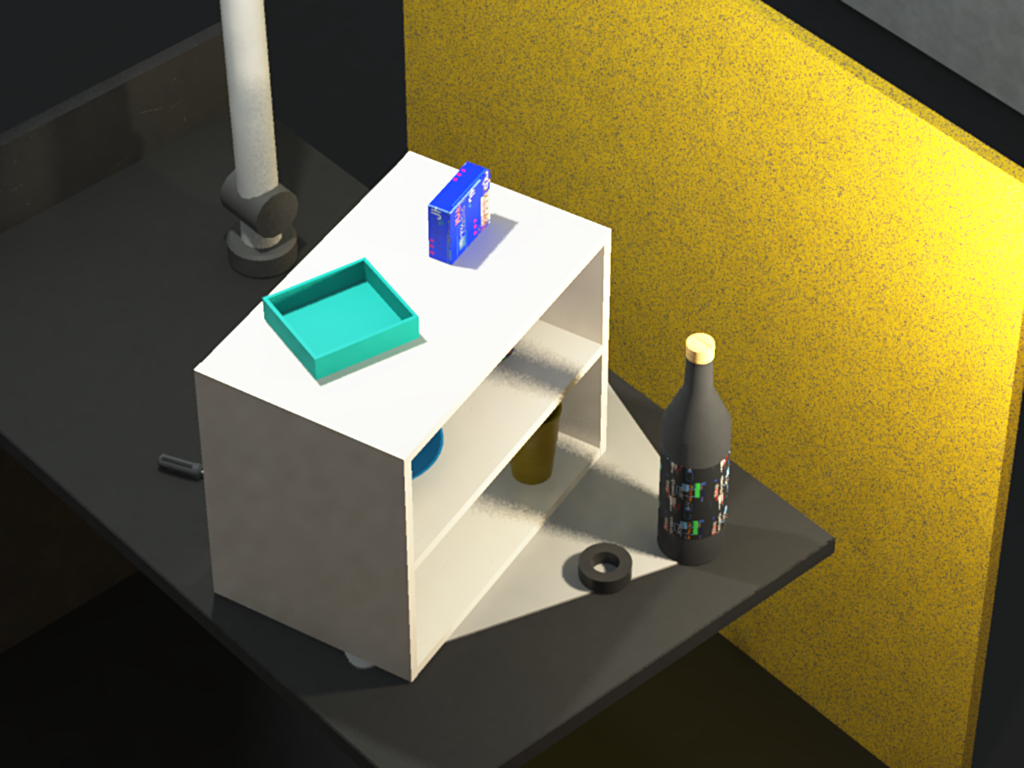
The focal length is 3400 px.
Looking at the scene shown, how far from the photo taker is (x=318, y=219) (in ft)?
13.887

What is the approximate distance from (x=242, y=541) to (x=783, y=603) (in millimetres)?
1066

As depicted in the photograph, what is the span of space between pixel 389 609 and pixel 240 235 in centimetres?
72.1

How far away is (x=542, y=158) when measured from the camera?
4455 mm

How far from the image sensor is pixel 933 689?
4.330 metres

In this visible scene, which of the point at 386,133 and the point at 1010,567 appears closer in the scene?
the point at 1010,567

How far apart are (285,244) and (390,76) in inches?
58.14

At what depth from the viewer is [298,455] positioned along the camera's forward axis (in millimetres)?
3528

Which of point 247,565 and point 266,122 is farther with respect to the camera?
point 266,122

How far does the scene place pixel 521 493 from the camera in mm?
3859

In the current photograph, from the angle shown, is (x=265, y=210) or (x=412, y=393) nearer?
(x=412, y=393)

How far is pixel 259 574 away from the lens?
369.7 centimetres

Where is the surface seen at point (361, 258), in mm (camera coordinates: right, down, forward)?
(-160, -134, 3619)

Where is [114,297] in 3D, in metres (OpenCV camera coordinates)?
(-0.482, -0.105, 4.127)

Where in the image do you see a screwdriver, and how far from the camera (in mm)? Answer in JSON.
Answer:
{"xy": [180, 465], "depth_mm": 3892}

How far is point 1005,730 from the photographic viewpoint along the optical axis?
4.546 m

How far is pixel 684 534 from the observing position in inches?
148.11

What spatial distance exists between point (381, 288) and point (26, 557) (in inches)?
45.47
